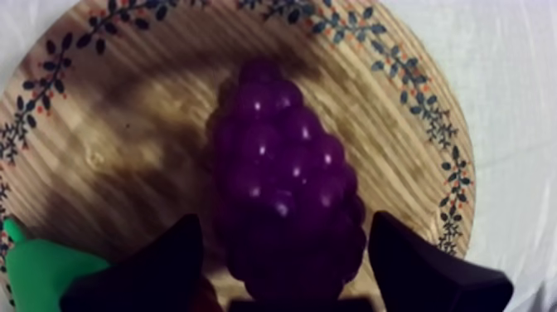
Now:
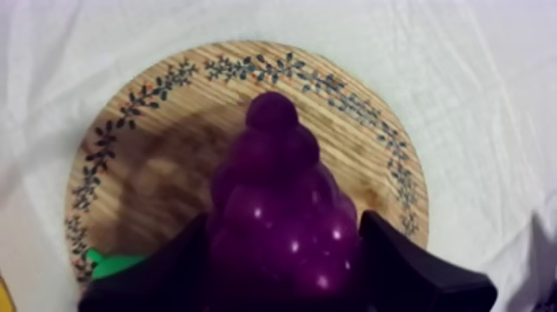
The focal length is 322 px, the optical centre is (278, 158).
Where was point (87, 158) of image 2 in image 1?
[25, 85]
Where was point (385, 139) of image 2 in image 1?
[450, 169]
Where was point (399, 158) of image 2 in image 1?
[456, 197]
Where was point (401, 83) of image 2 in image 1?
[483, 100]
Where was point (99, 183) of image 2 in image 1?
[33, 126]
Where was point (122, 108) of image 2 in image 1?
[92, 18]
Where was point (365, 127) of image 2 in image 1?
[434, 146]
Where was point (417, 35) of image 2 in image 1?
[512, 48]
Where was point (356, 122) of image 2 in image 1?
[426, 136]
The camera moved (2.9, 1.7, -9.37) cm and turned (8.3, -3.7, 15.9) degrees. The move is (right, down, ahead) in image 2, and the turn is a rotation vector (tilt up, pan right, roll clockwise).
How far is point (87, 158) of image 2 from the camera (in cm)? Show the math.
Match in image 1: (25, 85)
Lens distortion: too large to triangulate
Estimated depth ≈ 23.2 cm
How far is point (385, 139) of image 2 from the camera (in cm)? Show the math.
Match in image 1: (450, 169)
Lens distortion: too large to triangulate
Estimated depth ≈ 26.9 cm
